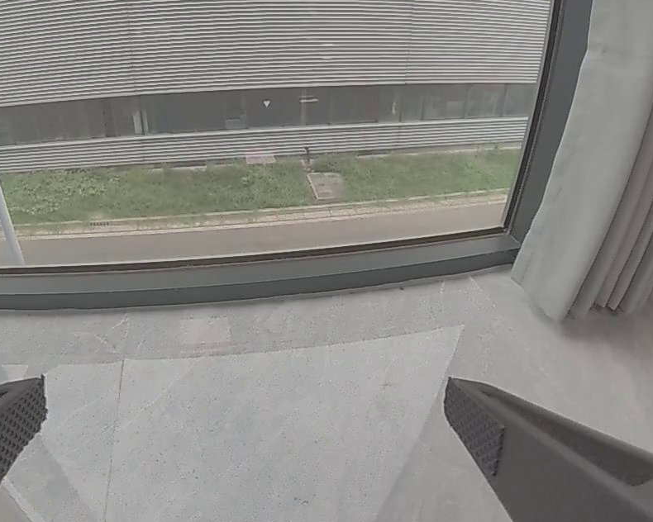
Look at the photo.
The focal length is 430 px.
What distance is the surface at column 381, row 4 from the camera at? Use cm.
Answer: 72.6
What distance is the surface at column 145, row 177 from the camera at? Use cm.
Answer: 80.2
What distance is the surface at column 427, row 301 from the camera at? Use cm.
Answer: 100.3
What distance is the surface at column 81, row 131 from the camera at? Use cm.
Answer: 70.3
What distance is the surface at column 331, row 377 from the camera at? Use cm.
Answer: 81.6
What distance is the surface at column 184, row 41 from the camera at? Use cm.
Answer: 66.3
